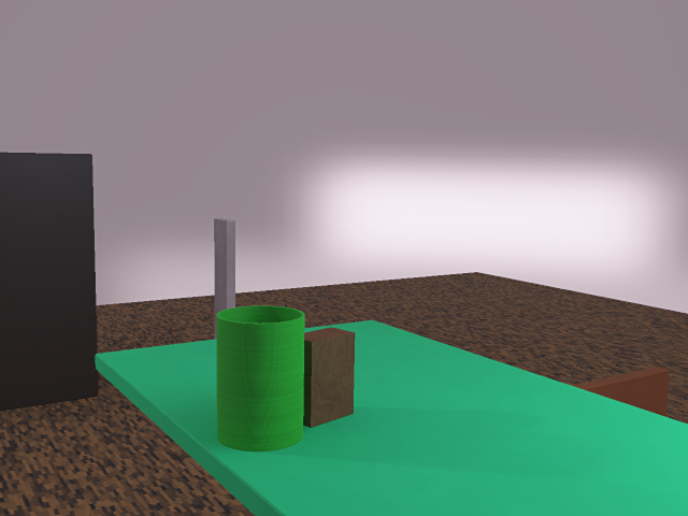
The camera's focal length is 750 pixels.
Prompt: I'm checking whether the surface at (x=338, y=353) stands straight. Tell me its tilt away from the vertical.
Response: 0°.

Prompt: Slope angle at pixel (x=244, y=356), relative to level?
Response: 90°.

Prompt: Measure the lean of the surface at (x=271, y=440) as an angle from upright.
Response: 0°.

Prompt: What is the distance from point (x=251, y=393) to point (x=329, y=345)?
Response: 6 inches.

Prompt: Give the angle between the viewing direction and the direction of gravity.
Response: 82°.

